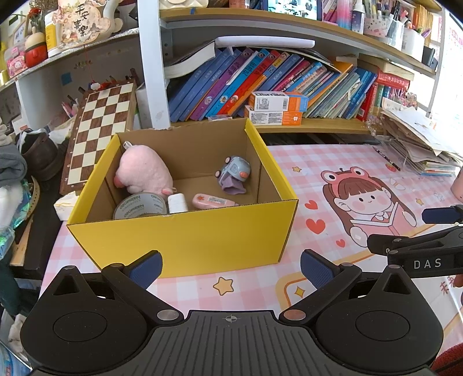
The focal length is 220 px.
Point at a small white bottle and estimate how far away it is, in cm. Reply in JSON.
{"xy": [177, 202], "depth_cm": 30.4}
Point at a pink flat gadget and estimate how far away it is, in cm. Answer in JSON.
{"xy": [213, 201], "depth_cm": 34.2}
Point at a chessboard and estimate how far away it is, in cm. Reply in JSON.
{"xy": [101, 127], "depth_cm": 38.1}
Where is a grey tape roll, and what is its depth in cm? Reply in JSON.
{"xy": [140, 205], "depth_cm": 33.0}
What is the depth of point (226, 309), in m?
0.236
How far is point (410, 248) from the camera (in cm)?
11.1
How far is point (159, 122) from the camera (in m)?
0.434
